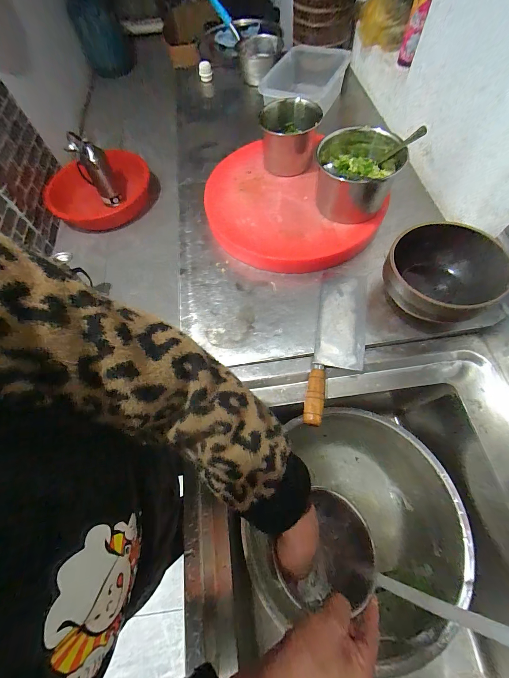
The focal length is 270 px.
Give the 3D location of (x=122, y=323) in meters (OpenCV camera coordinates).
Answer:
(-0.098, -0.011, 0.203)

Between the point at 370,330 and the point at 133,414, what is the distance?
0.44 m

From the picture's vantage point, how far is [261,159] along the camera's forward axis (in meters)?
0.62

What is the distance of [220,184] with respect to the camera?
62.7 centimetres

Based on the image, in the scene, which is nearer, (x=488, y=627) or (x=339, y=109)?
(x=488, y=627)

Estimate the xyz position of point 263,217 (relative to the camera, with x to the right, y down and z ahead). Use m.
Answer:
(0.018, -0.261, 0.588)

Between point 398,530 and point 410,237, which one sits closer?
point 410,237

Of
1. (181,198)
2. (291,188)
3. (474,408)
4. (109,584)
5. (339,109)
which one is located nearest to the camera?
(109,584)

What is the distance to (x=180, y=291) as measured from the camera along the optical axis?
57.7 cm

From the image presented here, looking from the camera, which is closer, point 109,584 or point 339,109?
point 109,584

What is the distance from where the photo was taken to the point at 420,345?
1.641 ft

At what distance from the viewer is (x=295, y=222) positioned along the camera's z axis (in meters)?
0.58

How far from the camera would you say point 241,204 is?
60.3cm

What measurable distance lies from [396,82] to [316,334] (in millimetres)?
702

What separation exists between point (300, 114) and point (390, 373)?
57.0 cm

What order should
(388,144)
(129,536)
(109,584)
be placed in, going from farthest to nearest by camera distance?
(388,144) > (129,536) > (109,584)

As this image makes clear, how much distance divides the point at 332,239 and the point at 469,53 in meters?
0.39

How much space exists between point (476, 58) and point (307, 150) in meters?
0.31

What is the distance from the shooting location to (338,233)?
21.81 inches

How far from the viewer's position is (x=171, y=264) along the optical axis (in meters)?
1.75

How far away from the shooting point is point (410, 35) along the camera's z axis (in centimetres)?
61.5

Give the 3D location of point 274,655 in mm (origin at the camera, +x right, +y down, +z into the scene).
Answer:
(20, 320, 277)

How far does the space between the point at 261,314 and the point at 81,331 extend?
0.38 metres
